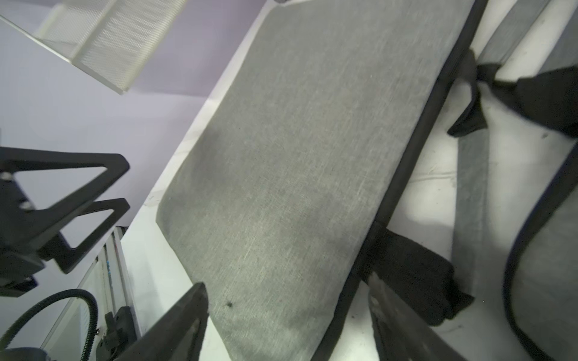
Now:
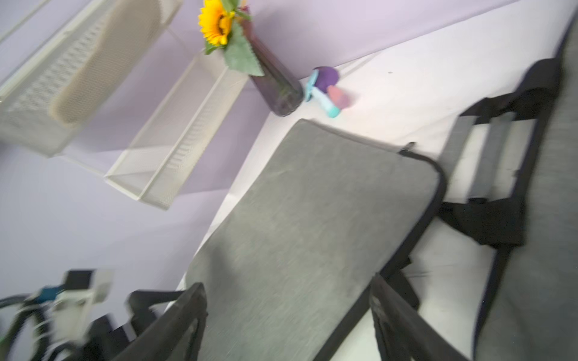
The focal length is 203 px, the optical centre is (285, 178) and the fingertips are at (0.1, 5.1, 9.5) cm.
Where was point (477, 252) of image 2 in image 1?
[538, 146]
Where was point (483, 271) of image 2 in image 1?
[543, 170]
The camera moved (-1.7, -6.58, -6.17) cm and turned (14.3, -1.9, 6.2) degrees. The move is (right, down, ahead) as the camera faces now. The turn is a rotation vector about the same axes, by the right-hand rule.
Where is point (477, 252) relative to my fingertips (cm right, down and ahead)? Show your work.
Match in image 1: (538, 146)
Lens distortion: small
Corrected for the turn = (538, 146) rotated by (-14.3, 1.9, -6.2) degrees = (547, 169)
Shift in y = 169 - 252 = -83 px
Pixels from centre = 169 - 178 = -9 px
Depth = (focal length * move down - pixels from centre * move ahead) / shift = (203 * (-6.58) - (-9) * (-6.17)) / (-83) = (-1335.74 - 55.53) / (-83) = -1391.27 / (-83) = 16.8 cm
Right of the camera ≈ 15.9 cm
Down from the camera ≈ 5.8 cm
Offset = (right, down, depth) - fingertips = (15.9, 5.8, 16.8) - (0.1, 5.1, 9.5) = (15.8, 0.7, 7.3) cm
If I closed now, would that point be between the fingertips? no
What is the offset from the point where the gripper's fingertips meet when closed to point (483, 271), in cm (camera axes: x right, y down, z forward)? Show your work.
Match in image 1: (543, 170)
Lens distortion: small
Corrected for the turn = (543, 170) rotated by (-14.3, 1.9, -6.2) degrees = (563, 192)
Shift in x = 563 - 483 = 80 px
Pixels from centre = 563 - 285 = 278 px
Depth = (focal length * move right - pixels from centre * move ahead) / shift = (203 * (-1.7) - 278 * (-6.17)) / 80 = (-345.1 - (-1715.26)) / 80 = 1370.16 / 80 = 17.1 cm
Right of the camera ≈ 16.7 cm
Down from the camera ≈ 7.4 cm
Offset = (right, down, depth) - fingertips = (16.7, 7.4, 17.1) - (0.1, 5.1, 9.5) = (16.6, 2.3, 7.6) cm
If I closed now, would that point be between the fingertips? no
